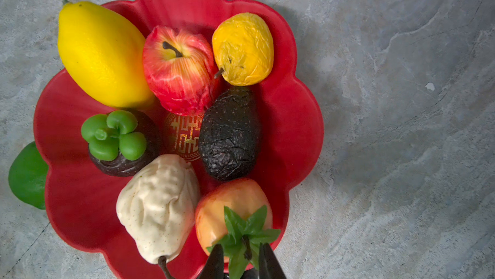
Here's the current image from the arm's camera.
Question: My fingers vs the dark mangosteen: how far apart, left to right?
[A] left: 9.7 centimeters
[B] right: 9.7 centimeters
Answer: [A]

Question: I want to know the distance between the gripper fingertips and the wrinkled yellow-orange fruit at x=242, y=48.
[A] 12.8 centimeters
[B] 23.5 centimeters
Answer: [A]

Question: In the eye-in-hand camera, how far vertically is the yellow lemon from the gripper's approach line?
[A] down: 8.4 centimeters
[B] up: 8.4 centimeters
Answer: [B]

Question: remaining fingertip advance to the orange-pink fruit at x=232, y=202?
[A] 0.3 centimeters
[B] 3.1 centimeters
[C] 0.7 centimeters
[D] 1.5 centimeters
Answer: [B]

Question: Which is in closer range of the fingertips, the red apple or the cream pear?
[A] the cream pear
[B] the red apple
Answer: [A]

Question: how much to move the arm left or right and up or down so it lines up with the dark crinkled avocado
[A] left: 0.7 centimeters / down: 2.9 centimeters
[B] left: 0.7 centimeters / up: 2.9 centimeters
Answer: [B]

